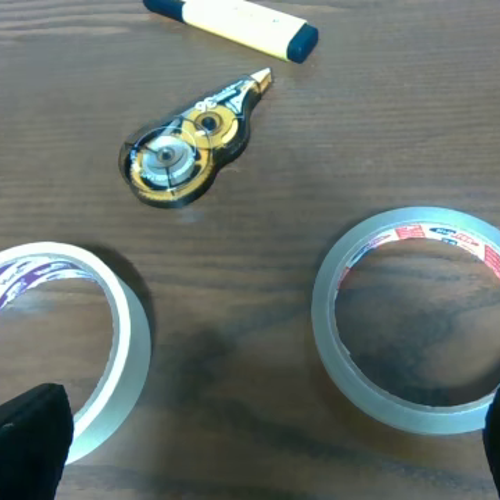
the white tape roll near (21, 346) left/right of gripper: left
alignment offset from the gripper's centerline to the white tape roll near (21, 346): left: 11 centimeters, down: 5 centimeters
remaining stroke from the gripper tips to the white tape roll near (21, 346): 9 centimeters
